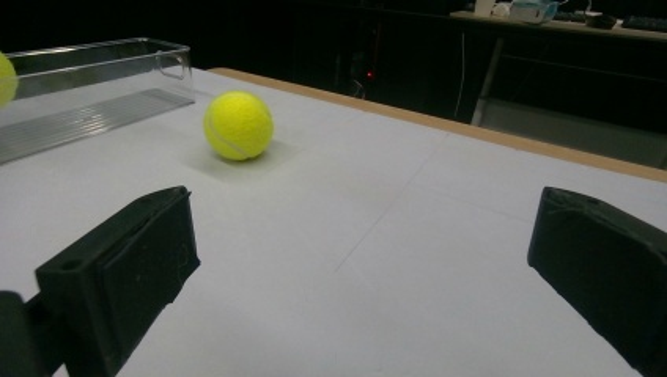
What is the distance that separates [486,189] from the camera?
0.320 meters

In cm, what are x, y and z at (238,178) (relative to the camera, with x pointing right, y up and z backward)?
(-8.6, 0.9, -31.3)

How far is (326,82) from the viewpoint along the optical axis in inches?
59.10

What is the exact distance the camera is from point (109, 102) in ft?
1.231

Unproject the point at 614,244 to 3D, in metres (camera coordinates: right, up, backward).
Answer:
(0.058, -0.011, -0.069)

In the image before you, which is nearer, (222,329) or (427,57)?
(222,329)

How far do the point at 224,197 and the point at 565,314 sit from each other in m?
0.254

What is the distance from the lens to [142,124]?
0.403 meters

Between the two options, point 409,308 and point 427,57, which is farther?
point 427,57

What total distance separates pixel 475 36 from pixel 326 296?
1560 mm

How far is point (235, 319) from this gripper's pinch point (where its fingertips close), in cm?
11.8

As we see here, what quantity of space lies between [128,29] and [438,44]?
4.003 feet

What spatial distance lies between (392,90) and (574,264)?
1.827 meters

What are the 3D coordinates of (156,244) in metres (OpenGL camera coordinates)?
(-0.035, -0.011, -0.068)

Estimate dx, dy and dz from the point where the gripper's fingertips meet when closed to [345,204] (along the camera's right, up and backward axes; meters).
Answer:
(0.002, -0.007, -0.174)

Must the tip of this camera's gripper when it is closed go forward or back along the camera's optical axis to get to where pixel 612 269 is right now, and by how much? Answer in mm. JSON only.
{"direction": "back", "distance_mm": 42}

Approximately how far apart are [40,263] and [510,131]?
5.582 feet

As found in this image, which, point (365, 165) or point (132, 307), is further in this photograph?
point (365, 165)

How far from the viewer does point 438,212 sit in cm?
28.3

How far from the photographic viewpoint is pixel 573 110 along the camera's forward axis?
1415mm

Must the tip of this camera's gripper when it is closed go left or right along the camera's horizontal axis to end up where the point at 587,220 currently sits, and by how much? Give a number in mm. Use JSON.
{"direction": "right", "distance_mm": 47}

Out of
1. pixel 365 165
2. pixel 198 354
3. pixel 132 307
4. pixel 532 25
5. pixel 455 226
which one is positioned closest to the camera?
pixel 132 307

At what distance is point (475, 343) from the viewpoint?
184 millimetres

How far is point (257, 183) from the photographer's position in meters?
0.308

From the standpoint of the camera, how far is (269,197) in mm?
290

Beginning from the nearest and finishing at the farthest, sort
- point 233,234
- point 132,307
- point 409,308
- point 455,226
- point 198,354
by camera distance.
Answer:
point 132,307 → point 198,354 → point 409,308 → point 233,234 → point 455,226

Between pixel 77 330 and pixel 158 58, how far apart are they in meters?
0.429
